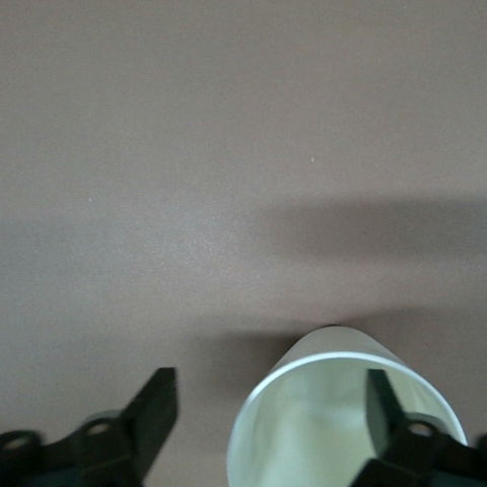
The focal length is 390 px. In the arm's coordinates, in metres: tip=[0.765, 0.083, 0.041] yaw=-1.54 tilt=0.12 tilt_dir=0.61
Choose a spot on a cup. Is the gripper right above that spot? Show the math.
Cup: at (299, 433)
Spot straight below the gripper: (270, 396)
Error right in the image ≈ 0.010 m
Error up in the image ≈ -0.027 m
Image right, in the arm's axes = (cos(yaw), sin(yaw)) = (cos(-1.54), sin(-1.54)) = (0.031, -1.000)
Image up, in the arm's axes = (-sin(yaw), cos(yaw)) = (1.000, 0.031)
Move = error right × image right + error up × image up = 0.010 × (0.031, -1.000) + (-0.027) × (1.000, 0.031) = (-0.027, -0.011) m
Goal = tip + move = (0.765, 0.083) + (-0.027, -0.011) = (0.738, 0.072) m
Length of the move = √((-0.027)² + (-0.011)²) = 0.029 m
Lined up (within 0.02 m)? 0.029 ≥ 0.02, so no
